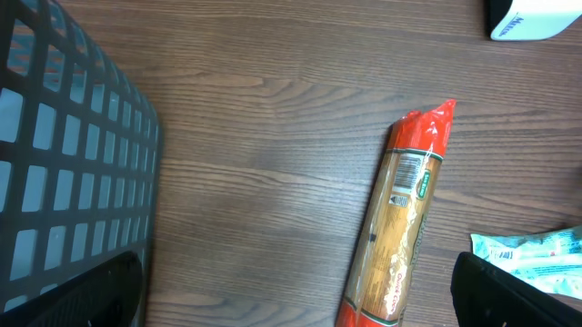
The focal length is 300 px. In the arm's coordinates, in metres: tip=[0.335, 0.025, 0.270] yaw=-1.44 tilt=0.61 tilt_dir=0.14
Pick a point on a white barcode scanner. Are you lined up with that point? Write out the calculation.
White barcode scanner: pixel (524, 19)
Going straight down, the gripper lands at: (291, 225)
Error right in the image ≈ 0.279 m
Error up in the image ≈ 0.250 m
Image right, in the arm's axes = (cos(yaw), sin(yaw)) = (cos(-1.44), sin(-1.44)) = (0.130, -0.991)
Image up, in the arm's axes = (-sin(yaw), cos(yaw)) = (0.991, 0.130)
Move = error right × image right + error up × image up = 0.279 × (0.130, -0.991) + 0.250 × (0.991, 0.130) = (0.284, -0.244) m
Goal = tip + move = (0.335, 0.025) + (0.284, -0.244) = (0.619, -0.219) m
Distance to move = √(0.284² + (-0.244)²) = 0.374 m
Lined up (within 0.02 m)? 0.374 ≥ 0.02, so no
